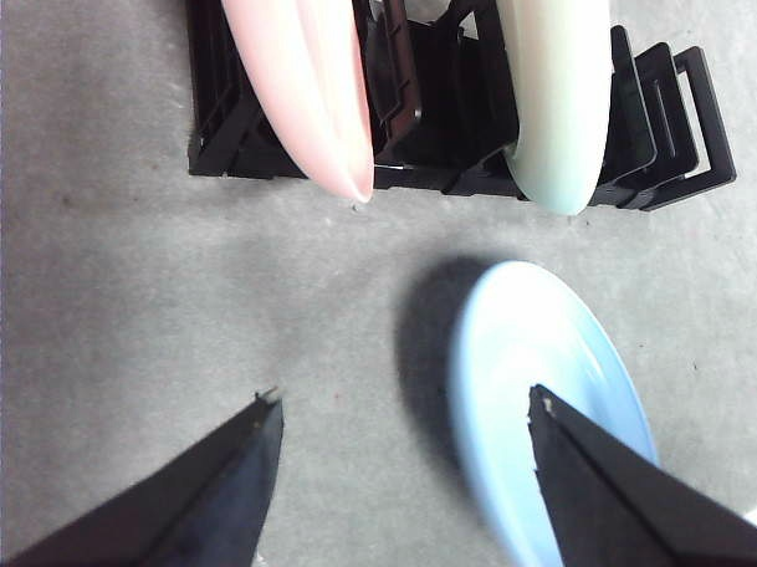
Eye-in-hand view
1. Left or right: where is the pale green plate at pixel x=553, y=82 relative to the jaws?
right
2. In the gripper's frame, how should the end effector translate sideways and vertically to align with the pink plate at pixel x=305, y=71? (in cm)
left 3.3 centimetres / up 6.7 centimetres
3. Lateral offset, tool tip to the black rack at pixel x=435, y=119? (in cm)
right 1.7 centimetres
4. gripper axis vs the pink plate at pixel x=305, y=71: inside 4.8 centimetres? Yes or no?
no
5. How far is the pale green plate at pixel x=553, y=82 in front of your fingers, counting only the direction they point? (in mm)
about 158 millimetres
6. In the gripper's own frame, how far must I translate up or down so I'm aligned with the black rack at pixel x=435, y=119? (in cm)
up 3.4 centimetres
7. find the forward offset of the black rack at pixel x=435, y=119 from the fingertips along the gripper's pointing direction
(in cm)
about 26.7 centimetres
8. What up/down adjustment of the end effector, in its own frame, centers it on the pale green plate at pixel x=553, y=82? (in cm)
up 6.1 centimetres
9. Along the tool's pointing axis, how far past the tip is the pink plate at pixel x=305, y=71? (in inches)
about 3.2 inches
